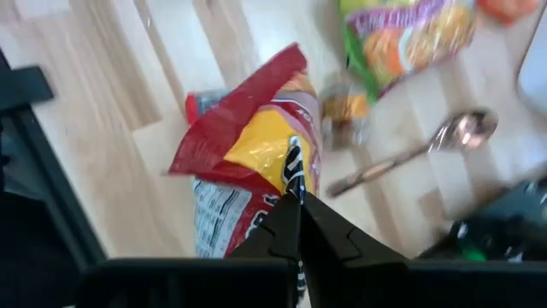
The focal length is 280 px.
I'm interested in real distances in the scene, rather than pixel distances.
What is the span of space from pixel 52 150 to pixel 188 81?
0.12m

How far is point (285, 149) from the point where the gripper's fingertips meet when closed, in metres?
0.02

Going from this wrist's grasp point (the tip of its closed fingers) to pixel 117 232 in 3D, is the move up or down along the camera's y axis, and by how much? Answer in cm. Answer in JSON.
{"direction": "down", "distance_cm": 4.3}

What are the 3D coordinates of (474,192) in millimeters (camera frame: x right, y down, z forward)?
(233, 44, 319)

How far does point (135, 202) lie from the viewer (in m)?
0.23

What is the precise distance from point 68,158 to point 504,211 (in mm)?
425

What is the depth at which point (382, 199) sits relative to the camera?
28.7 centimetres

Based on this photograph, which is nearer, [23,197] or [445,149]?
[23,197]

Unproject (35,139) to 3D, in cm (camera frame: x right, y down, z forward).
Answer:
(-17.7, -1.1, 20.5)

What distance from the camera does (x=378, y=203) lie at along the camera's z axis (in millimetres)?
286

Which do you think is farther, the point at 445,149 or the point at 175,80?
the point at 445,149

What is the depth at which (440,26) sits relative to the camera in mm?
250

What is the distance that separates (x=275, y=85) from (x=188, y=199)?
0.475 ft

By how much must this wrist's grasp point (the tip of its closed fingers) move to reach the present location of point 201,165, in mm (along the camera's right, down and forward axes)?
(-40, -14, 2)

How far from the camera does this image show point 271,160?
0.11 meters

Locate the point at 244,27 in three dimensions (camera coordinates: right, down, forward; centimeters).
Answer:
(-2.5, -11.2, 24.4)

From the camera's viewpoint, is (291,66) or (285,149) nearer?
(285,149)

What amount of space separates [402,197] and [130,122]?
27.2 cm

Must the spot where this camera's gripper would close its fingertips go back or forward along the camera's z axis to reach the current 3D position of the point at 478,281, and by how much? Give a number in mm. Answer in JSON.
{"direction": "back", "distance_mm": 74}

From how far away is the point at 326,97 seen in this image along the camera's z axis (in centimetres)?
26.6

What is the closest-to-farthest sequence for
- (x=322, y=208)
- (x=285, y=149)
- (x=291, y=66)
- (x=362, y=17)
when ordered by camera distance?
1. (x=322, y=208)
2. (x=285, y=149)
3. (x=291, y=66)
4. (x=362, y=17)

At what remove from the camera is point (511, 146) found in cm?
33.2

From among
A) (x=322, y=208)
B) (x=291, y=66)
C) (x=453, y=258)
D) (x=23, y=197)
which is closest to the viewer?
(x=322, y=208)

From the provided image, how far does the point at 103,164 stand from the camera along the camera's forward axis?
21.8 cm

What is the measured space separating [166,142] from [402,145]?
0.23 m

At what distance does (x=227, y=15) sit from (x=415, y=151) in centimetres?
23.2

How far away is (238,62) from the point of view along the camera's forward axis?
24.3cm
